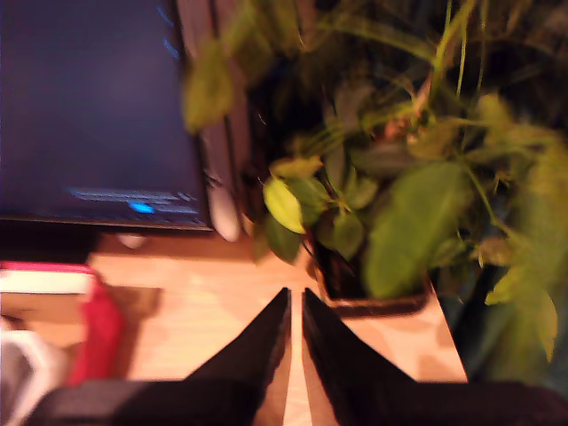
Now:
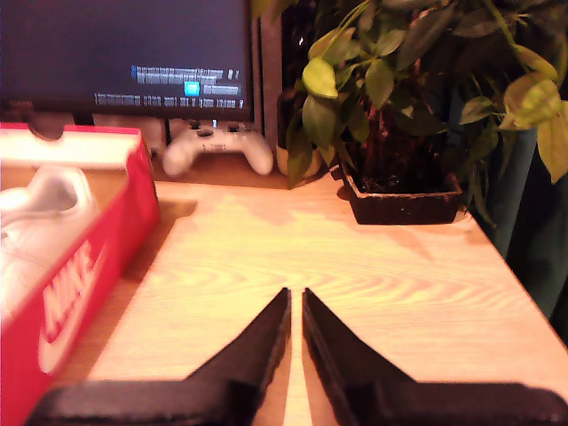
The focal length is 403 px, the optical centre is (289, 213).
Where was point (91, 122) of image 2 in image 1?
[32, 226]
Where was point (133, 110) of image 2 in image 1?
[77, 224]
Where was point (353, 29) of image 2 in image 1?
[320, 162]
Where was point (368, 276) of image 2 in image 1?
hidden
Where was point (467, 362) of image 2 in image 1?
out of view
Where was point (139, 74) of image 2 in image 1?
[78, 194]
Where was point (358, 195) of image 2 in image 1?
[327, 304]
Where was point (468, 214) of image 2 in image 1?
[435, 298]
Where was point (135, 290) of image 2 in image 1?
out of view
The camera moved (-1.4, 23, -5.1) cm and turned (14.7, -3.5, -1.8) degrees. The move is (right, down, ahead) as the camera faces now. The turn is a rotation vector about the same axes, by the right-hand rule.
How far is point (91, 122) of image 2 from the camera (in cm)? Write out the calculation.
Match in image 1: (32, 226)
Lens distortion: small
With the camera's turn undone = (32, 226) rotated by (-14.7, 3.5, 1.8) degrees = (54, 322)
Parallax in y = 322 - 122 = 200 px
Pixels from centre = 322 - 213 = 109 px
Depth = (focal length * move down - pixels from centre * move ahead) / parallax = (403 * 23 - 109 * (-5.1)) / 200 = (9269 - (-555.9)) / 200 = 9824.9 / 200 = 49.1 cm
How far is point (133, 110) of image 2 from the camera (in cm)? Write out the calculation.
Match in image 1: (77, 224)
Lens distortion: small
With the camera's turn undone = (77, 224) rotated by (-14.7, 3.5, 1.8) degrees = (98, 322)
Parallax in y = 322 - 110 = 212 px
Pixels from centre = 322 - 213 = 109 px
Depth = (focal length * move down - pixels from centre * move ahead) / parallax = (403 * 23 - 109 * (-5.1)) / 212 = (9269 - (-555.9)) / 212 = 9824.9 / 212 = 46.3 cm
